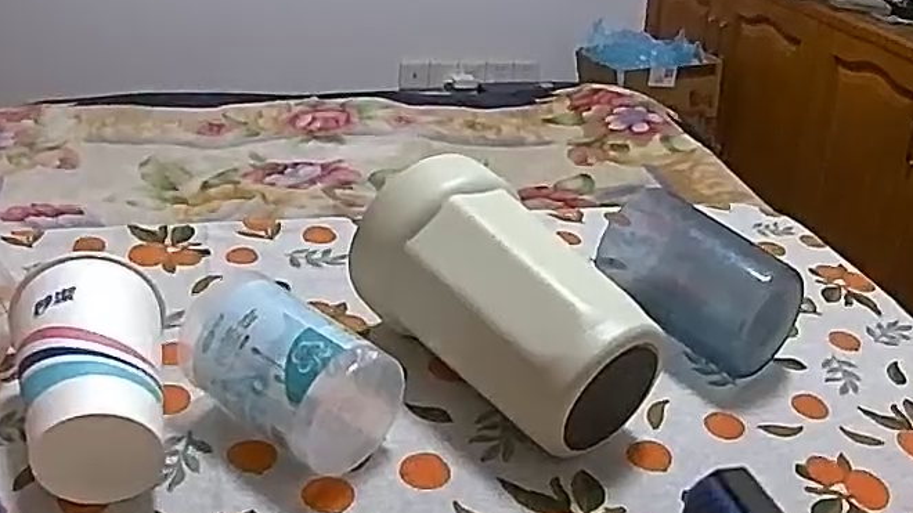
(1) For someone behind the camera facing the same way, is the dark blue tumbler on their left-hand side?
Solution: no
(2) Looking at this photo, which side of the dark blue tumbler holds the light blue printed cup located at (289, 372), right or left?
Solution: left
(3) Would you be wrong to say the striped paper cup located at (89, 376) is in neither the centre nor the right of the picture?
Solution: no
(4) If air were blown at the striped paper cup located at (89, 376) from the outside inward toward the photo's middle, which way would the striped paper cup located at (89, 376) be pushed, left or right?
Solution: right
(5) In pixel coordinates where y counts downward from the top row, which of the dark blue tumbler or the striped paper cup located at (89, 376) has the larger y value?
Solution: the striped paper cup
